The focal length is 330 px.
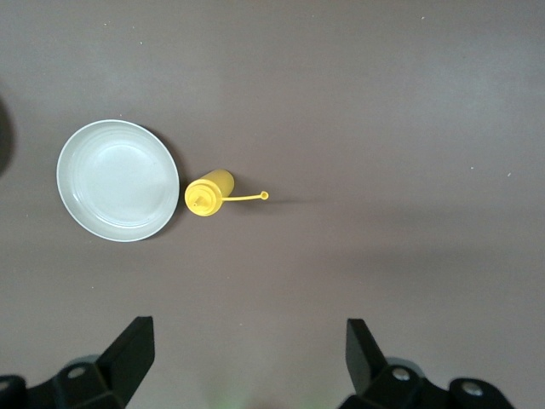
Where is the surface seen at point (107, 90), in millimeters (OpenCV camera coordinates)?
(-265, -183, 520)

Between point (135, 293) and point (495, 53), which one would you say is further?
point (135, 293)

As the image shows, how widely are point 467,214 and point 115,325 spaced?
0.666 m

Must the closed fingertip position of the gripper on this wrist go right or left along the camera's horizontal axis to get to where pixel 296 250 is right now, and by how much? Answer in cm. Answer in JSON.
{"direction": "right", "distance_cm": 4.9}

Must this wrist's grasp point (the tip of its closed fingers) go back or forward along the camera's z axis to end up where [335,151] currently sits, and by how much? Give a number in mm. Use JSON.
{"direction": "forward", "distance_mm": 375}

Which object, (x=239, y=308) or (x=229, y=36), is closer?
(x=229, y=36)

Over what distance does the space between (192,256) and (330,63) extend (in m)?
0.395

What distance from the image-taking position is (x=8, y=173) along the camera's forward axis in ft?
1.806

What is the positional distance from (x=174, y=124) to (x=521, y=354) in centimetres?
76.0

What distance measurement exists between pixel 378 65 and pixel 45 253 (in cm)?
64.9

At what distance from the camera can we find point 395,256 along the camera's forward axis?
57.7 centimetres

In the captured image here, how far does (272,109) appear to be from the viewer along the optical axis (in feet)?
1.723

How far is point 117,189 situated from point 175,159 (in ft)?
0.365

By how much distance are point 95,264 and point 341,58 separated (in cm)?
54.5

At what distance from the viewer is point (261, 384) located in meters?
0.639

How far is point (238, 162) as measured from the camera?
0.543 m

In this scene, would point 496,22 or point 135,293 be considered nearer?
point 496,22

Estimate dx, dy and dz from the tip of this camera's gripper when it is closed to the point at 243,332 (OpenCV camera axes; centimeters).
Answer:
(-4.6, 17.7, 45.0)

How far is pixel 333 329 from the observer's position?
610 mm

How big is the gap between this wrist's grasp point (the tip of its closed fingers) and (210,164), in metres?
0.413

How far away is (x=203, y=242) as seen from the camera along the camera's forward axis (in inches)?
22.62

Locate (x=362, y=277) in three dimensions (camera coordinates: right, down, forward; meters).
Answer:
(0.156, 0.127, 0.586)

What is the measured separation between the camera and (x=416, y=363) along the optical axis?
0.626 m

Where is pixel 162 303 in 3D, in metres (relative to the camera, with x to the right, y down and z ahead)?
(-0.206, 0.179, 0.602)

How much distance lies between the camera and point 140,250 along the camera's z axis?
0.579 metres
